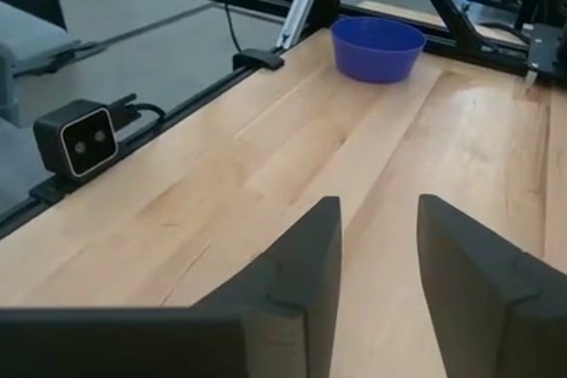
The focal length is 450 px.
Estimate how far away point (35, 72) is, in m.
2.248
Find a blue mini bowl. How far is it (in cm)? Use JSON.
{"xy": [391, 38], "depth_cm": 60.1}
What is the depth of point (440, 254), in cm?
8.7
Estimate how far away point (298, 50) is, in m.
0.609
